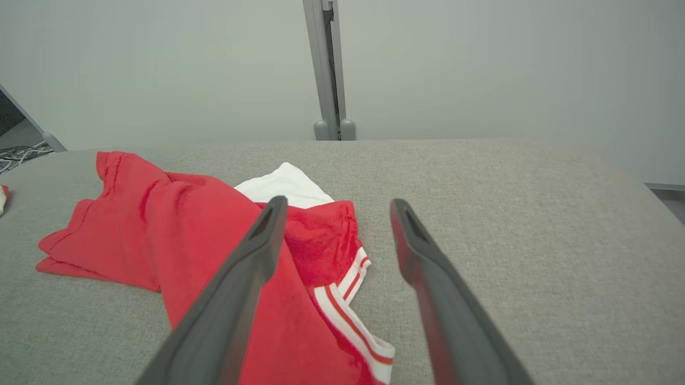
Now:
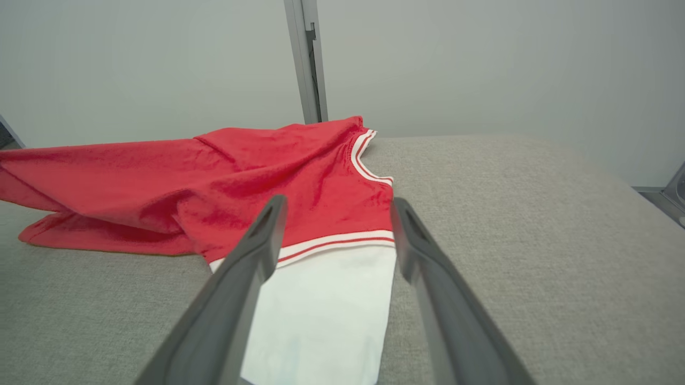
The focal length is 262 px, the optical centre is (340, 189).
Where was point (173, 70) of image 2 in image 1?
[181, 56]
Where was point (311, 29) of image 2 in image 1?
[329, 8]
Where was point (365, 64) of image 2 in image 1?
[388, 50]
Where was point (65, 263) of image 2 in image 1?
[91, 296]
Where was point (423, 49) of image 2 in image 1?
[454, 34]
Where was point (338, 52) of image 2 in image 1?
[358, 36]
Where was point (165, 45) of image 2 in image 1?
[171, 29]
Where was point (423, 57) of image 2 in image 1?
[453, 43]
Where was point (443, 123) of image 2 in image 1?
[470, 115]
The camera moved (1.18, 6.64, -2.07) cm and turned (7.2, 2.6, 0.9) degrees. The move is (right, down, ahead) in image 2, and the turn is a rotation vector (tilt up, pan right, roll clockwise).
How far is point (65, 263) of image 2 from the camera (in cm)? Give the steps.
In image 1: (91, 296)
Lens distortion: too large to triangulate
Depth ≈ 23.7 cm
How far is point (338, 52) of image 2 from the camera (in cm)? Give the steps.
In image 1: (358, 36)
Lens distortion: small
With the camera's turn undone = (358, 36) rotated by (-7.2, -2.6, -0.9) degrees = (343, 77)
Parallax in y = 77 - 52 = 25 px
Pixels from centre = 77 - 189 = -112 px
Depth = (focal length × move down - pixels from centre × move ahead) / parallax = (262 × 6.64 - (-112) × (-2.07)) / 25 = (1739.68 - 231.84) / 25 = 1507.84 / 25 = 60.3 cm
